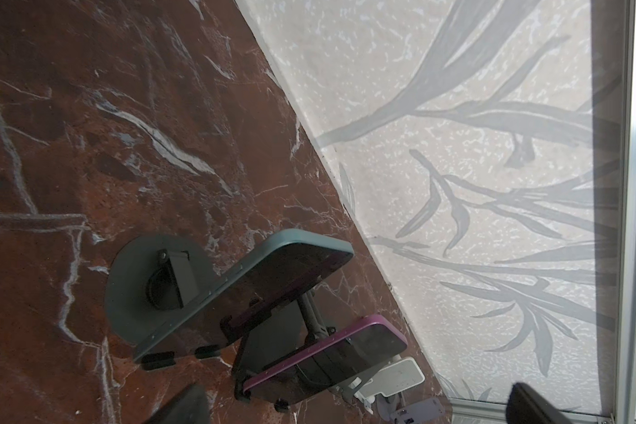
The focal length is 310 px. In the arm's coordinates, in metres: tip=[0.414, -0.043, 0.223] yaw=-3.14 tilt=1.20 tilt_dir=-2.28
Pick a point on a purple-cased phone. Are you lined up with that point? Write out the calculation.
Purple-cased phone: at (369, 342)
Spot straight below the gripper: (66, 370)
Error right in the image ≈ 0.155 m
Error up in the image ≈ 0.014 m
Image right, in the arm's axes = (cos(yaw), sin(yaw)) = (cos(-3.14), sin(-3.14)) = (-1.000, -0.002)
Image up, in the arm's axes = (-sin(yaw), cos(yaw)) = (0.002, -1.000)
Move = error right × image right + error up × image up = 0.155 × (-1.000, -0.002) + 0.014 × (0.002, -1.000) = (-0.155, -0.014) m
New position = tip + move = (0.414, -0.043) + (-0.155, -0.014) = (0.259, -0.057) m
Distance to move = √((-0.155)² + (-0.014)²) = 0.156 m
Lined up (within 0.02 m)? 0.156 ≥ 0.02, so no
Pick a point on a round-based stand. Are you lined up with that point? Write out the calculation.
Round-based stand: at (143, 294)
Spot straight below the gripper: (66, 370)
Error right in the image ≈ 0.034 m
Error up in the image ≈ 0.047 m
Image right, in the arm's axes = (cos(yaw), sin(yaw)) = (cos(-3.14), sin(-3.14)) = (-1.000, -0.002)
Image up, in the arm's axes = (-sin(yaw), cos(yaw)) = (0.002, -1.000)
Move = error right × image right + error up × image up = 0.034 × (-1.000, -0.002) + 0.047 × (0.002, -1.000) = (-0.034, -0.047) m
New position = tip + move = (0.414, -0.043) + (-0.034, -0.047) = (0.380, -0.090) m
Distance to move = √((-0.034)² + (-0.047)²) = 0.058 m
Lined up (within 0.02 m)? 0.058 ≥ 0.02, so no
